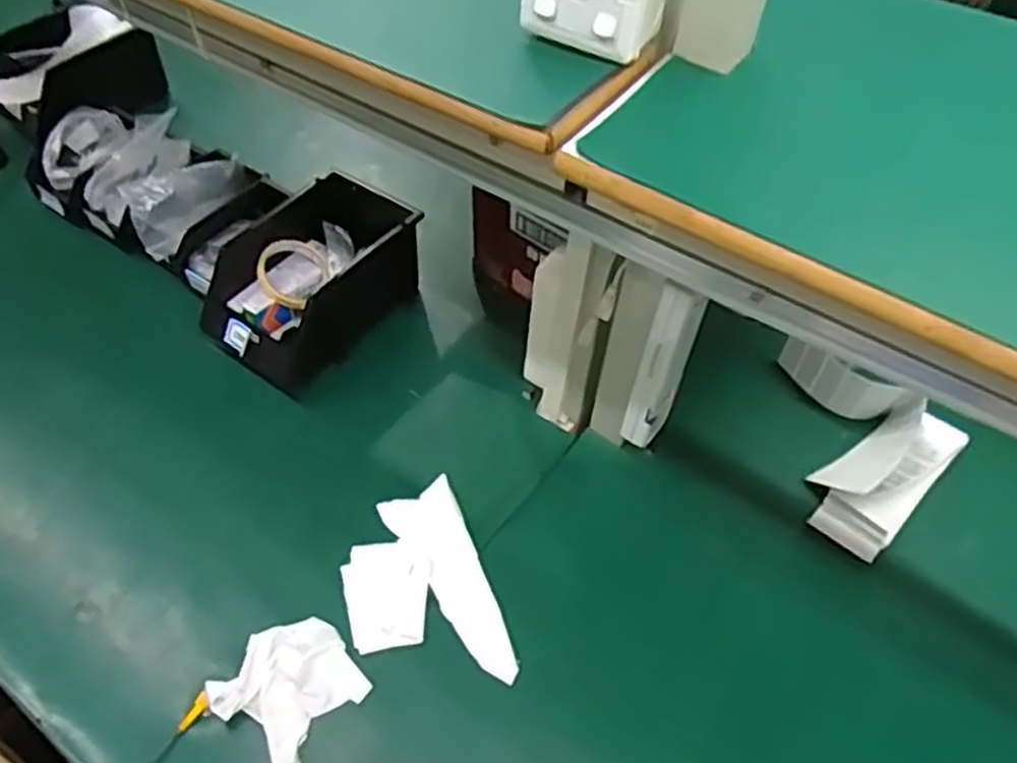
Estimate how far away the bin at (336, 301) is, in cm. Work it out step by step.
Edges: (222, 349), (402, 203)
Real span ≈ 28.2 cm
Apparent span = √((402 - 222)² + (349 - 203)²) = 232 px
Focal length ≈ 800 px
Depth = focal length · real span / apparent span = 800 · 28.2 / 232 = 97.2 cm
